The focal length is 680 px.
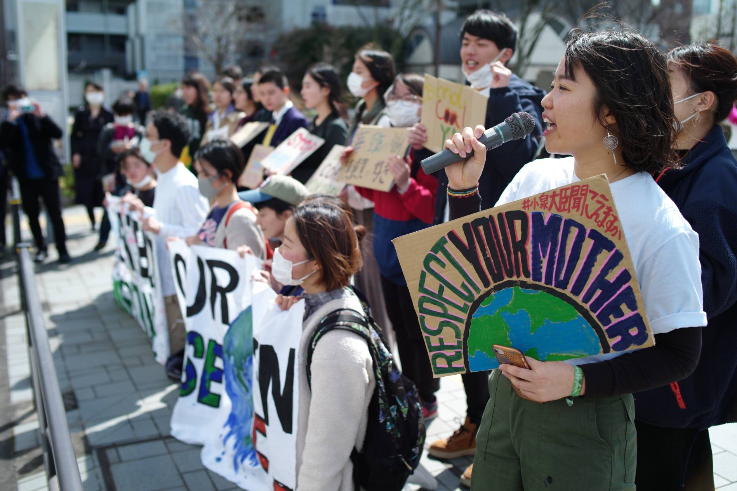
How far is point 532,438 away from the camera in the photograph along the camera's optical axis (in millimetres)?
1730

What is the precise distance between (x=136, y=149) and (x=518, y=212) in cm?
503

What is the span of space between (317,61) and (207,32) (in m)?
6.91

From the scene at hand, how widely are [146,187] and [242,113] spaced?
163 cm

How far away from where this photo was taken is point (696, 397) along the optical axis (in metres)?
2.03

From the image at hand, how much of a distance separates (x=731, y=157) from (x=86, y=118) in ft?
30.3

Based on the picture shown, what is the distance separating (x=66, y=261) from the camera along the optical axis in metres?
8.46

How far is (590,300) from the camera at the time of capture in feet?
4.96

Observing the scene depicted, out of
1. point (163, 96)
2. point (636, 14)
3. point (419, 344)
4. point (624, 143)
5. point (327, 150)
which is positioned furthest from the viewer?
point (163, 96)

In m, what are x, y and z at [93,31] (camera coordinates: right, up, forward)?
(-19.23, 14.98, 47.54)

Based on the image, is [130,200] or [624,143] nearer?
[624,143]

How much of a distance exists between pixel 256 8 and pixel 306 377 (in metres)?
36.3

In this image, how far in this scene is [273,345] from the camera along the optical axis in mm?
2925

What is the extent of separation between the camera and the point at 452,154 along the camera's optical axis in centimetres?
181

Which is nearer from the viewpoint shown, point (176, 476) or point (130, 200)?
point (176, 476)

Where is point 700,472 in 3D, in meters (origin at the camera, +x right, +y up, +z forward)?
(1.07, -0.73, 2.19)

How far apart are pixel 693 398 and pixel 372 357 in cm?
115

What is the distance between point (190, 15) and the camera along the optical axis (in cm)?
3513

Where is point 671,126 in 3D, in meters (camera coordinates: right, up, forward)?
(0.74, 0.29, 1.65)

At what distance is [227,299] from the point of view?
3.85 meters

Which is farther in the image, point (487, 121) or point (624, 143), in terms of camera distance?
point (487, 121)

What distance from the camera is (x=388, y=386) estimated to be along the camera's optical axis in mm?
2718

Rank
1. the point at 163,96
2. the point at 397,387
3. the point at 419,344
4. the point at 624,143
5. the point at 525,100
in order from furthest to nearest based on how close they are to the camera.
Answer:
the point at 163,96
the point at 419,344
the point at 525,100
the point at 397,387
the point at 624,143
